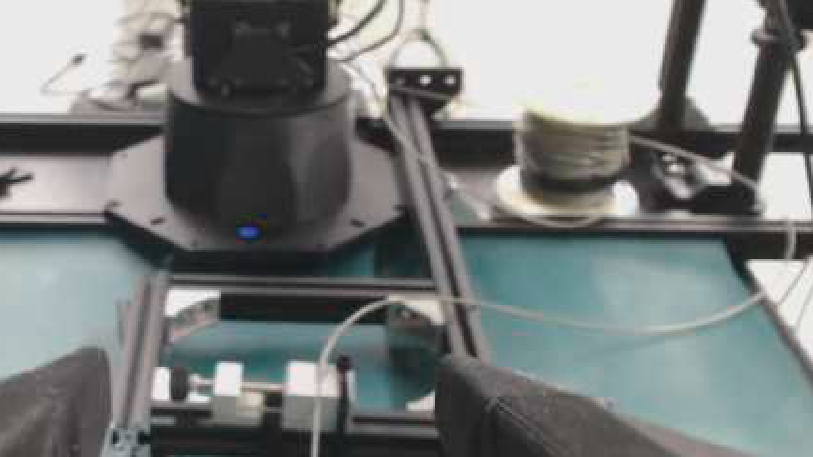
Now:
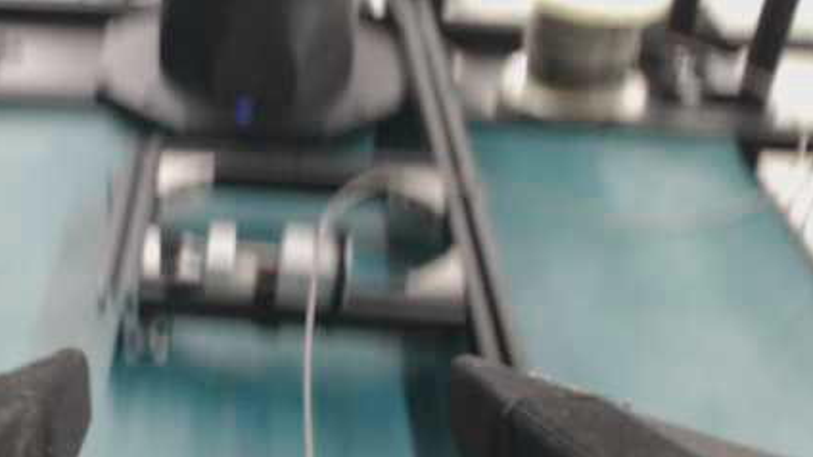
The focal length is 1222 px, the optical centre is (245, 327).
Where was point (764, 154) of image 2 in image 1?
[752, 261]
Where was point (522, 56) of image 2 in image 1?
[514, 161]
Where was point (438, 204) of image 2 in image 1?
[435, 315]
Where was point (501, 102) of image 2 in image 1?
[495, 209]
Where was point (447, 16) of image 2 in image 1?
[440, 121]
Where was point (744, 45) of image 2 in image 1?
[731, 142]
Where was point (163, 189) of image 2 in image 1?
[172, 313]
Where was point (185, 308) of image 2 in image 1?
[195, 439]
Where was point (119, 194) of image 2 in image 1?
[131, 318]
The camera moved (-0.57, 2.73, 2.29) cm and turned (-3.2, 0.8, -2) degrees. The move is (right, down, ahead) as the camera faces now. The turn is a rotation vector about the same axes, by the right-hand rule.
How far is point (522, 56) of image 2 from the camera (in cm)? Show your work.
In image 1: (514, 161)
Lens distortion: small
Corrected for the turn = (514, 161) rotated by (3.2, -0.8, 2) degrees = (505, 101)
Shift in y = 101 − 56 = 45 px
Pixels from centre = 101 − 327 = -226 px
Depth = (focal length × move down − pixels from centre × move ahead) ÷ shift = (1222 × 2.73 − (-226) × 2.29) ÷ 45 = (3336.06 − (-517.54)) ÷ 45 = 3853.6 ÷ 45 = 85.6 cm
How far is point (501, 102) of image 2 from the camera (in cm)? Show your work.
In image 1: (495, 209)
Lens distortion: small
Corrected for the turn = (495, 209) rotated by (3.2, -0.8, 2) degrees = (484, 149)
Shift in y = 149 − 102 = 47 px
Pixels from centre = 149 − 327 = -178 px
Depth = (focal length × move down − pixels from centre × move ahead) ÷ shift = (1222 × 2.73 − (-178) × 2.29) ÷ 47 = (3336.06 − (-407.62)) ÷ 47 = 3743.68 ÷ 47 = 79.7 cm
